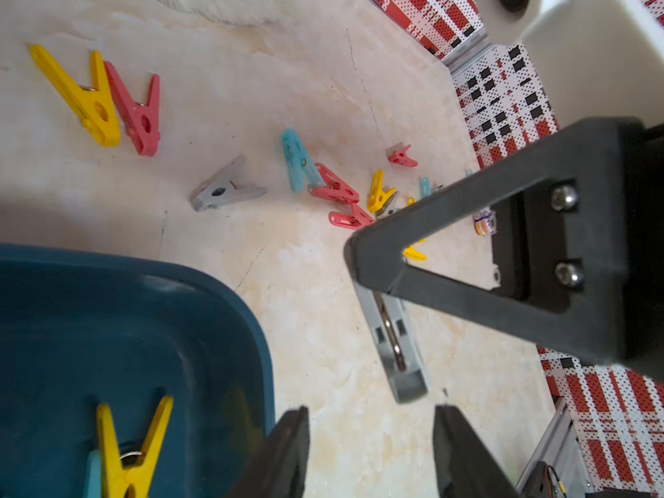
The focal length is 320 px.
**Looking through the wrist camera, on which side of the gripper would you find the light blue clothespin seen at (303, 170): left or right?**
left

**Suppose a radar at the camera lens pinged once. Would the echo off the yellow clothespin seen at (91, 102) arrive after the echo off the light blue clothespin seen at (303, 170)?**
no

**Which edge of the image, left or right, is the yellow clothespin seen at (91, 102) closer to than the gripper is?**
left

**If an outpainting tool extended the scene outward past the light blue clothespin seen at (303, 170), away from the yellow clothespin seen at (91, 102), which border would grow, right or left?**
right

